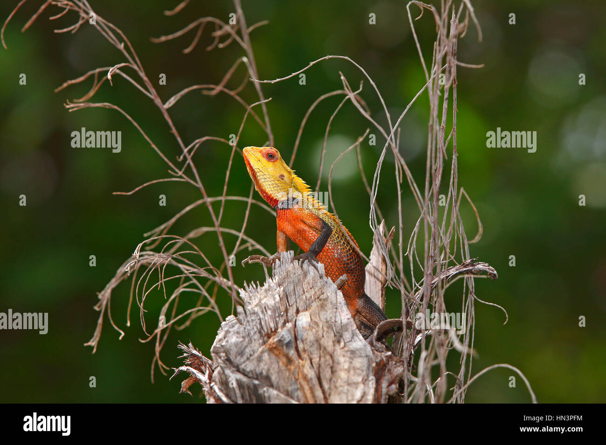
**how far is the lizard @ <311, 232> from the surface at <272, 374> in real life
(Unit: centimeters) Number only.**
10.5

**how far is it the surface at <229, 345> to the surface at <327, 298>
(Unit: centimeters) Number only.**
4.4

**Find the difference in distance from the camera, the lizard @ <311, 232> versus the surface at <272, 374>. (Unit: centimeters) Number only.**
9.1

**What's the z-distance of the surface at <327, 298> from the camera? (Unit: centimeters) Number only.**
26.6

